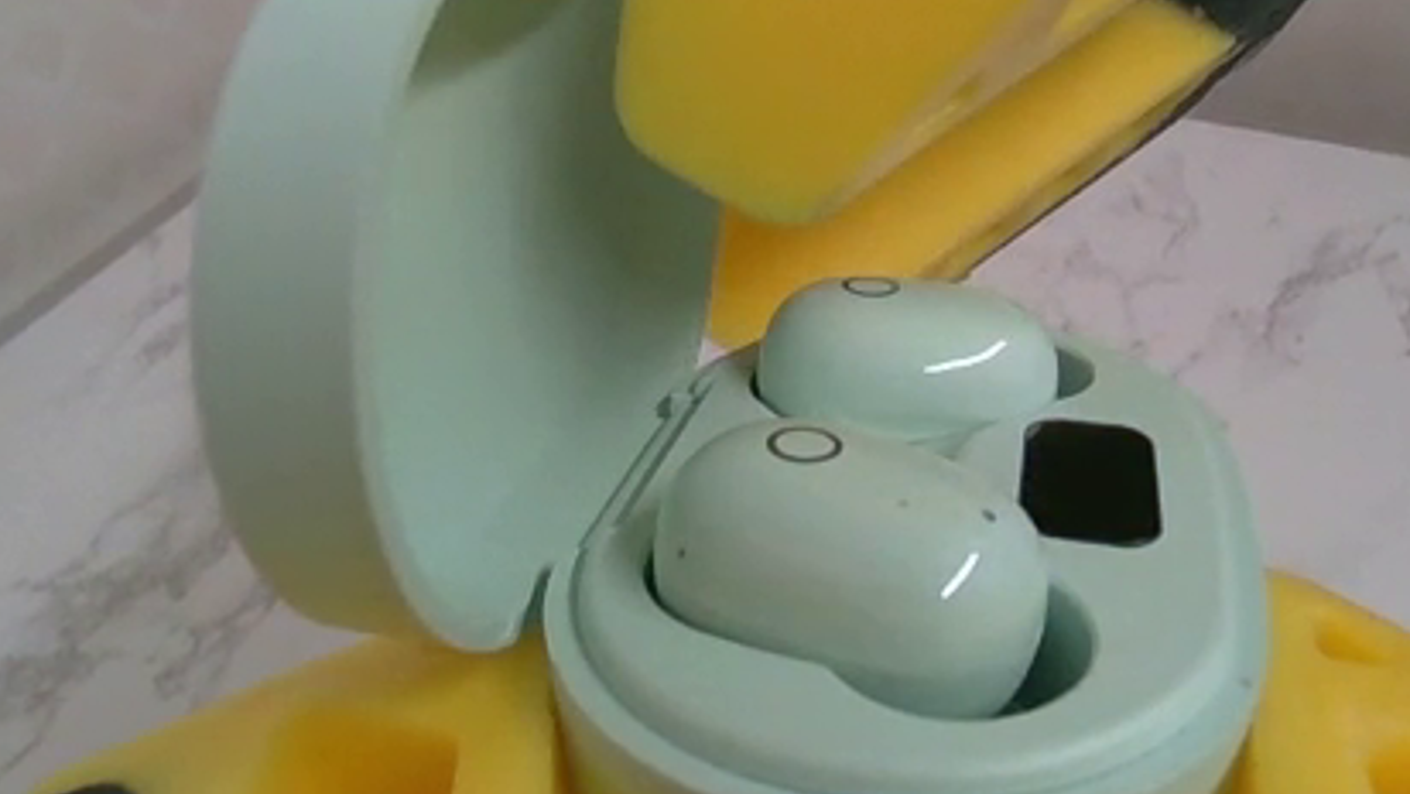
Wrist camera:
the lid at pixel (450, 282) distance from lens (mm): 77
the seated earbud at pixel (840, 549) measured length (mm): 20
gripper opening for the seated earbud at pixel (840, 549) (mm): 12
the seated earbud at pixel (840, 549) ↔ the lid at pixel (450, 282) distance (mm): 29
the seated earbud at pixel (840, 549) z distance from camera (mm): 64
